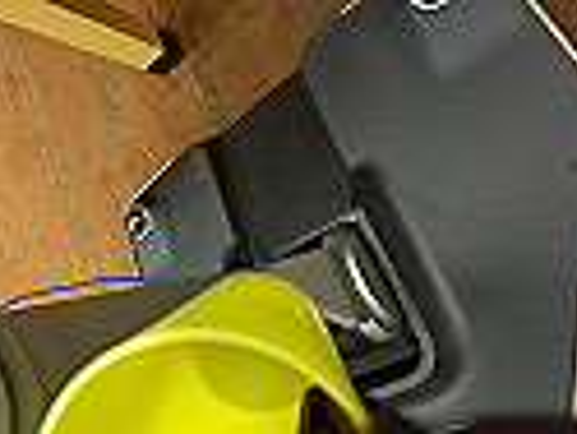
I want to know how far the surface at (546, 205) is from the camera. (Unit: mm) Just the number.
379
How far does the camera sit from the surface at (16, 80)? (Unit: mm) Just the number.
1416
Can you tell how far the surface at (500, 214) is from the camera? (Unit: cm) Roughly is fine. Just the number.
40
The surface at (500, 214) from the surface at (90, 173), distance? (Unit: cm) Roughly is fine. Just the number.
114
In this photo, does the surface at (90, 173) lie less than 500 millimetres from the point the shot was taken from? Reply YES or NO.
NO
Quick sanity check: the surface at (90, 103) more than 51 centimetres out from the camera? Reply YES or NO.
YES
